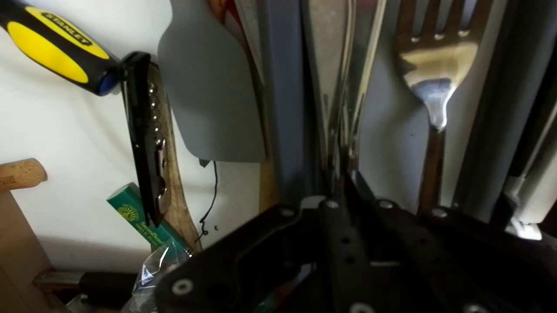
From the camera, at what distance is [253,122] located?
19.0cm

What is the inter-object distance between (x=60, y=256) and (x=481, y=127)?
0.39 metres

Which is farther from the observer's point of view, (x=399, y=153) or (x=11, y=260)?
(x=11, y=260)

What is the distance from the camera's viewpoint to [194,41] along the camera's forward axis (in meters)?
0.17

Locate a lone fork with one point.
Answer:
(439, 74)

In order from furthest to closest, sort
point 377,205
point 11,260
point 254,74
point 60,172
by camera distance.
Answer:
point 11,260 → point 60,172 → point 254,74 → point 377,205

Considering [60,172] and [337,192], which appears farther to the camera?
[60,172]

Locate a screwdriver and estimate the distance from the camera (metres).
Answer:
(48, 52), 0.177 metres

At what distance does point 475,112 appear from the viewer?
17.4cm

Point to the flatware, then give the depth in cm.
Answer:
[346,117], 16.8 cm

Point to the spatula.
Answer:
(208, 95)

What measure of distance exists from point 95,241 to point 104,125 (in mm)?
136

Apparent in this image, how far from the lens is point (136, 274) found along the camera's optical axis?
1.036 feet

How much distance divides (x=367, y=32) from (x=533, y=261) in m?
0.11

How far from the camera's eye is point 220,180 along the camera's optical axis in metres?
0.24

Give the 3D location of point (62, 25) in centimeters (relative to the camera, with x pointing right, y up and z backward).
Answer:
(-12.4, 7.6, -18.2)

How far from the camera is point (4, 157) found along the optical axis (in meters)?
0.26

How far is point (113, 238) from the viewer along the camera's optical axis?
296 millimetres

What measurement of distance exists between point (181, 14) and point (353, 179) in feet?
0.40

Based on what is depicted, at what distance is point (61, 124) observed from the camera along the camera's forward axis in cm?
23.6

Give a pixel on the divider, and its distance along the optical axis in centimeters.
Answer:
[503, 99], 16.1 centimeters

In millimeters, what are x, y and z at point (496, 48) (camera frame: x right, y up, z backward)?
(105, 53, -155)
